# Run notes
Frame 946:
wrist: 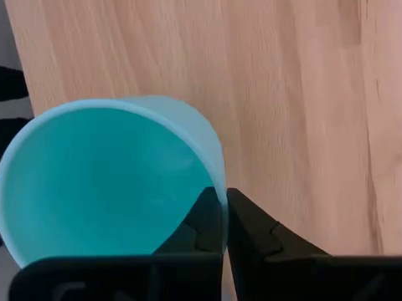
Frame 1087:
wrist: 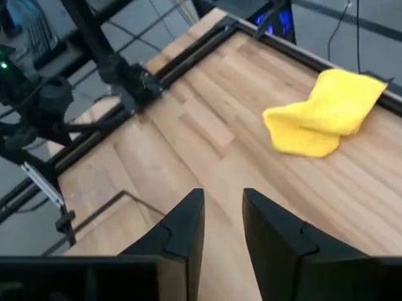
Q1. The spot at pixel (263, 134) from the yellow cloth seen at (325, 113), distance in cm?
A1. Approx. 14.2 centimetres.

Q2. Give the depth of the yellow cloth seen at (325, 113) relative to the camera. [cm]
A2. Approx. 54.5 centimetres.

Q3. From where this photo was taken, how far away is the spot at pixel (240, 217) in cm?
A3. Approx. 54.8 centimetres.

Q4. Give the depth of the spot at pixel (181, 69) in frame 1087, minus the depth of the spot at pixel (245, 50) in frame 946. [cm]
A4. 52.9 centimetres.

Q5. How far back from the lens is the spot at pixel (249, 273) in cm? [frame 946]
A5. Approx. 7.3 centimetres.

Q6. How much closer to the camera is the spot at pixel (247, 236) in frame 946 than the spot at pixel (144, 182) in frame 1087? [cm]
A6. 61.8 centimetres.

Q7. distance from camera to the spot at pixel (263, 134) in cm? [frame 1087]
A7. Approx. 63.3 centimetres.

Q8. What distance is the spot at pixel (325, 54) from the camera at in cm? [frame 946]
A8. Approx. 31.4 centimetres.

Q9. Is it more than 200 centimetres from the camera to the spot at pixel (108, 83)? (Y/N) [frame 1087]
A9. N.

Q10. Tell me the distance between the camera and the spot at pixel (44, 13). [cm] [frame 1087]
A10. Approx. 138.6 centimetres.

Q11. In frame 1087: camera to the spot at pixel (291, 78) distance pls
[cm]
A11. Approx. 69.0 centimetres.

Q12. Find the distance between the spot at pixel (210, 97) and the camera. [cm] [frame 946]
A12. Approx. 33.3 centimetres.

